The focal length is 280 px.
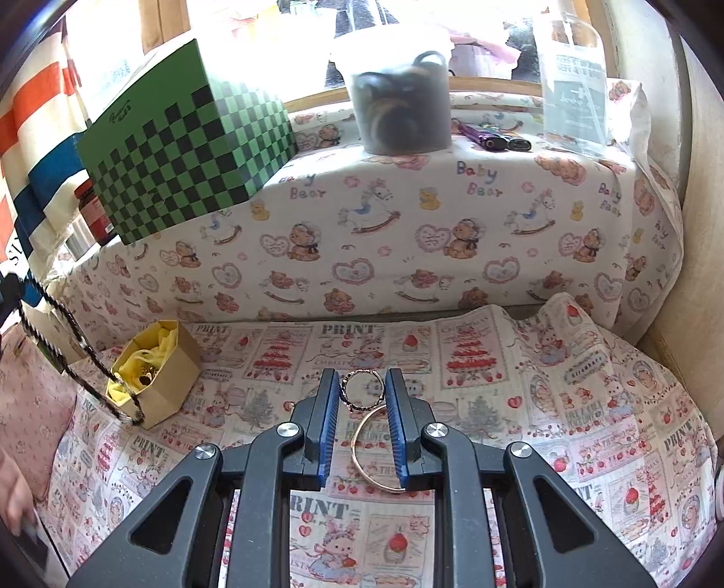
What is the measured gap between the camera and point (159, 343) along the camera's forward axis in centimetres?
27.4

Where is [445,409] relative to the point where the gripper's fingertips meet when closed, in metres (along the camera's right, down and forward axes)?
(0.060, 0.040, 0.059)

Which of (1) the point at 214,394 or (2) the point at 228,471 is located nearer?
(2) the point at 228,471

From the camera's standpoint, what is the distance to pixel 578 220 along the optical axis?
179 millimetres

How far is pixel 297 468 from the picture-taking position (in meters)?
0.066

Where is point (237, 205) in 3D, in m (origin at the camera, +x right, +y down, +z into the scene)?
(-0.103, -0.083, 0.204)

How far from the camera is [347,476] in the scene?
0.162 metres

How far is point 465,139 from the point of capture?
207 millimetres

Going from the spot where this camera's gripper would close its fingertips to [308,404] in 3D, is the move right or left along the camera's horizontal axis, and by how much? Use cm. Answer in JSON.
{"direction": "left", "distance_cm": 2.0}

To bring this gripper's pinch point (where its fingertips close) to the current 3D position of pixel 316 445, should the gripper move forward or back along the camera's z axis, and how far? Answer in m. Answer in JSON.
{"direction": "back", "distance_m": 0.056}

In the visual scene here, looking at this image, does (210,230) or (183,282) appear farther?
(183,282)

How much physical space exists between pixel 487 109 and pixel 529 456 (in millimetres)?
311

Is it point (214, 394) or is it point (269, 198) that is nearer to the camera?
point (269, 198)

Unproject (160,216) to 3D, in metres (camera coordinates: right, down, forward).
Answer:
(-0.175, -0.077, 0.187)

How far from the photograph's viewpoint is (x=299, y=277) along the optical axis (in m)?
0.255

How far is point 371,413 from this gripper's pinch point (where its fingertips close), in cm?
7.6

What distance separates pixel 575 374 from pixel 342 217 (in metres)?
0.233

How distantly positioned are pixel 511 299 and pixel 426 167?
15.6 centimetres

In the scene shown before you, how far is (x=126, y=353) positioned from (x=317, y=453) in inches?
12.97

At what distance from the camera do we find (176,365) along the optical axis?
218mm

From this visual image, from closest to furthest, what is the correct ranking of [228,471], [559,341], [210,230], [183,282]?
[228,471], [559,341], [210,230], [183,282]

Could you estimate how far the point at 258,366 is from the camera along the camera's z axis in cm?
24.9

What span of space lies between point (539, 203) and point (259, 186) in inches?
8.74

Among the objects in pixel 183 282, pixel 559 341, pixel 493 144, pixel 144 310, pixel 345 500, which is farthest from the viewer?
pixel 144 310

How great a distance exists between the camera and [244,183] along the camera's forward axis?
17.0 cm

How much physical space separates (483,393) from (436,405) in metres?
0.037

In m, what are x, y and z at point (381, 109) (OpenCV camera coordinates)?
(0.015, -0.146, 0.168)
